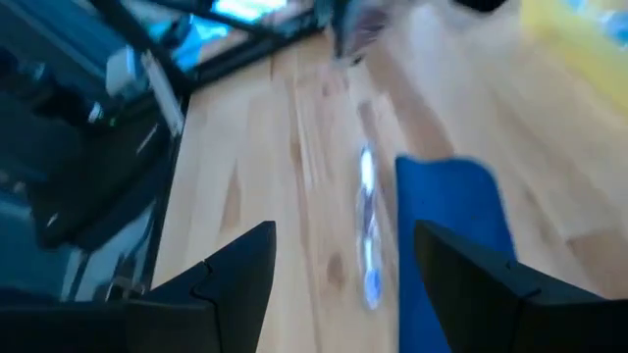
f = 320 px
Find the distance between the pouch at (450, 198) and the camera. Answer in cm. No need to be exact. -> 31 centimeters.
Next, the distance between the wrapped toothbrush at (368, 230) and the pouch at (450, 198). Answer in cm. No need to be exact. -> 9 centimeters.
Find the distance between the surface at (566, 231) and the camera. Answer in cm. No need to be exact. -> 26 centimeters.
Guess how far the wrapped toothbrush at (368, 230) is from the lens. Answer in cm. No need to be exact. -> 33 centimeters.
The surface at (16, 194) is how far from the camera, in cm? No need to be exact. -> 127 centimeters.
